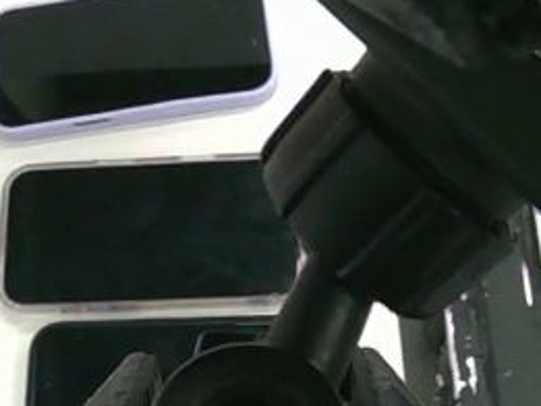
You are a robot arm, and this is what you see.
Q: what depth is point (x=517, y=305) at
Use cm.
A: around 41.3 cm
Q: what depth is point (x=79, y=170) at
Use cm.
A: around 44.8 cm
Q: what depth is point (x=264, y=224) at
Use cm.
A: around 42.9 cm
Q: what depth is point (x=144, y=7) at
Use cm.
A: around 47.7 cm
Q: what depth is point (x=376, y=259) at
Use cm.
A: around 12.5 cm
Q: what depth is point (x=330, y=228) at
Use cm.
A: around 12.6 cm
